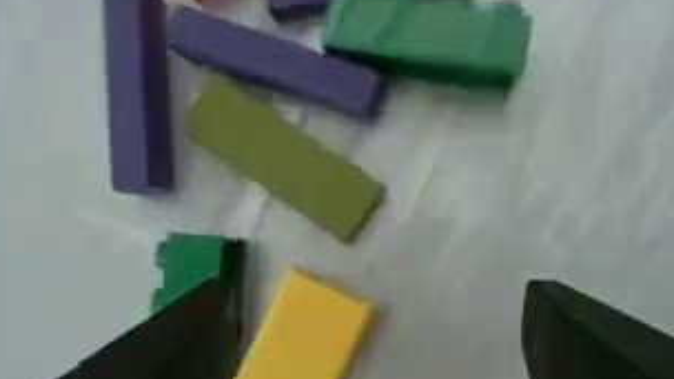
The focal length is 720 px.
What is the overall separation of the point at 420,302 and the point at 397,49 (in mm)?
87

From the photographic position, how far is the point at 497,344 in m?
0.248

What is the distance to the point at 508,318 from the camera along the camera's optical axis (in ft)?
0.816

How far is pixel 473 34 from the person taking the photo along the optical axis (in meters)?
0.226

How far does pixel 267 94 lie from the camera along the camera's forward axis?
266mm

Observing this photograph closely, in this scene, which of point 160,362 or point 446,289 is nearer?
point 160,362

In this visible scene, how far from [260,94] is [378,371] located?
109 millimetres

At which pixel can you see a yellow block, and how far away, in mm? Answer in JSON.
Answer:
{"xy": [295, 371], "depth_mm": 225}

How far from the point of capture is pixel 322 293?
22.6 centimetres

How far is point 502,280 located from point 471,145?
0.048m

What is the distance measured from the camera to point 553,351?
96 millimetres

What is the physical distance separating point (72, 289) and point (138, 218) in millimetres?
38

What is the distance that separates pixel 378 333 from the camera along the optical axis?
0.254 m

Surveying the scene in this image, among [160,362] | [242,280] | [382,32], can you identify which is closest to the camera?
[160,362]

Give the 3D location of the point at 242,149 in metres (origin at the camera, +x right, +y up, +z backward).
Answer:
(-0.033, 0.014, -0.249)

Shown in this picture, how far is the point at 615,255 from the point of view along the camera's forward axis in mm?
246

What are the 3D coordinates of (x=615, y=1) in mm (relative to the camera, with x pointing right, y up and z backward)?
(96, 65, -254)

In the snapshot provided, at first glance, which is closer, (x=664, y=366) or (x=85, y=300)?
(x=664, y=366)

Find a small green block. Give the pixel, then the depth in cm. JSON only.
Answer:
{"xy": [191, 262], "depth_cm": 23.2}
